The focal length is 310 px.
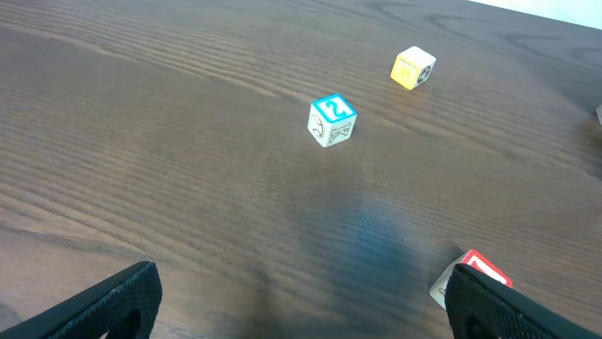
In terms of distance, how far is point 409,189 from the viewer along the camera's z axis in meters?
0.260

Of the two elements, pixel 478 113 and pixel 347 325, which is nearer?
pixel 347 325

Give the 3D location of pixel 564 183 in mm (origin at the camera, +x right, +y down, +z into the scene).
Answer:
(241, 13, 282)

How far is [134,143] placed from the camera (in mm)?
260

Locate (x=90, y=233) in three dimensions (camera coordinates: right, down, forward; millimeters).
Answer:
(-143, 43, 210)

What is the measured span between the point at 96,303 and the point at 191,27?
0.374 meters

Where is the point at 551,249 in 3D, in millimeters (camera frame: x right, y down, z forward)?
(193, 62, 239)

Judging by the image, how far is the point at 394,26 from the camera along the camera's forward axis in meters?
0.426

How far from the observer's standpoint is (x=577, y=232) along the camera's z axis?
251mm

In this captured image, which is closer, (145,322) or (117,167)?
(145,322)

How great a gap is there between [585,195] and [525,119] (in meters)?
0.096

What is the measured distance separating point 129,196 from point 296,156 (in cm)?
13.2

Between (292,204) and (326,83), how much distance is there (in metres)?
0.155

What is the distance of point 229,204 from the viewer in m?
0.235

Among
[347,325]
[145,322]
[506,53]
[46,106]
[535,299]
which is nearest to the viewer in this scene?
[145,322]

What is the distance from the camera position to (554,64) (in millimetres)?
410

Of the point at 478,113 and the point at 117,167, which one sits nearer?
the point at 117,167

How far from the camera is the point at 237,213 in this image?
9.09 inches

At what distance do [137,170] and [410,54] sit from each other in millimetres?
288

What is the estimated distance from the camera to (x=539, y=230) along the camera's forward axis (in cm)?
24.9

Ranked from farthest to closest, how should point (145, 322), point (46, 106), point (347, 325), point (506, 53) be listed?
point (506, 53) → point (46, 106) → point (347, 325) → point (145, 322)

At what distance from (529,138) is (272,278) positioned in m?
0.292

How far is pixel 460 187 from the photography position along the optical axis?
0.267 m
